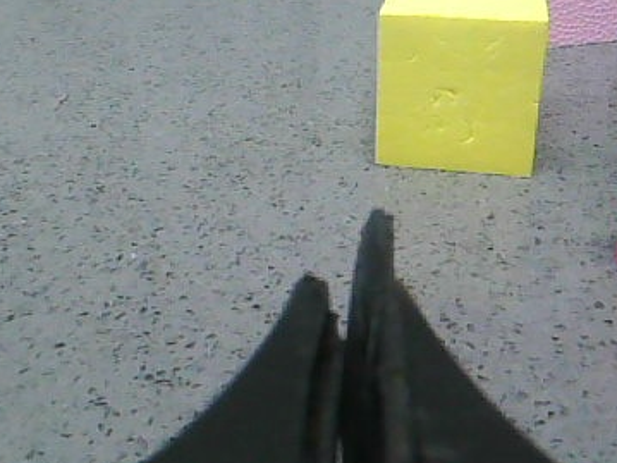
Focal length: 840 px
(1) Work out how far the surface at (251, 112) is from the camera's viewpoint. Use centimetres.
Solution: 36.9 centimetres.
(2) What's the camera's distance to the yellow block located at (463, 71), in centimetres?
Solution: I'd estimate 29.6 centimetres.
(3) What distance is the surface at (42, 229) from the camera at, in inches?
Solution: About 11.5 inches from the camera.
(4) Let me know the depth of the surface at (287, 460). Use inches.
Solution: Maybe 2.9 inches.
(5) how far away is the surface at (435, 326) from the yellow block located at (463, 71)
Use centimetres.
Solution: About 10.2 centimetres, straight-line.
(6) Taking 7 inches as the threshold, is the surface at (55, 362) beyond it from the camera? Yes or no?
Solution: yes
